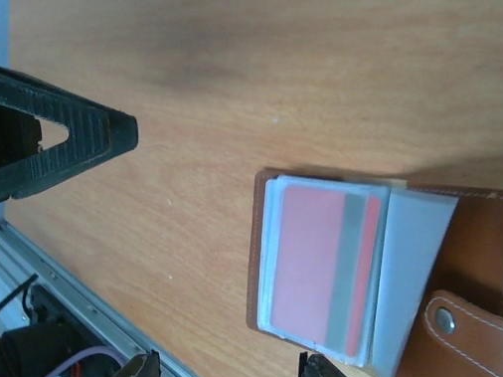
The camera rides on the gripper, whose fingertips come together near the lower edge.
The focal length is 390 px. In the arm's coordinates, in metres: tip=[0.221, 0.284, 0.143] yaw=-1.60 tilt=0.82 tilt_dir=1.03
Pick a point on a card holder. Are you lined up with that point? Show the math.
Card holder: at (471, 348)
Where the gripper would land if lowered straight down: (397, 297)
Offset right in the image ≈ 0.035 m
Offset up in the image ≈ -0.007 m
Image right, in the arm's axes = (cos(yaw), sin(yaw)) = (cos(-1.60), sin(-1.60)) = (-0.029, -1.000)
Image up, in the arm's axes = (-sin(yaw), cos(yaw)) = (1.000, -0.029)
Move = offset right * image right + offset up * image up = 0.035 * (-0.029, -1.000) + (-0.007) * (1.000, -0.029) = (-0.008, -0.035) m
New position = tip + move = (0.221, 0.284) + (-0.008, -0.035) = (0.213, 0.249) m
Length of the move = sqrt((-0.008)^2 + (-0.035)^2) = 0.036 m
Lined up (within 0.02 m)? 0.036 >= 0.02, so no
